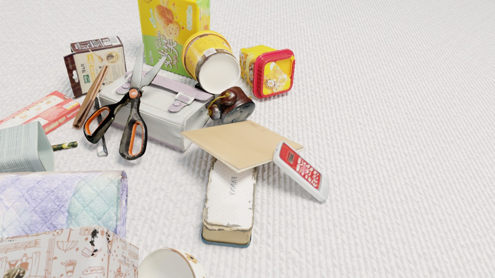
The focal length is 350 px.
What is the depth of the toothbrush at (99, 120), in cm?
74.2
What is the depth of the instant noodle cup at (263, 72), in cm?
89.1
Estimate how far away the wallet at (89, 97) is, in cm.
72.5
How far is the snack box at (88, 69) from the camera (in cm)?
79.9
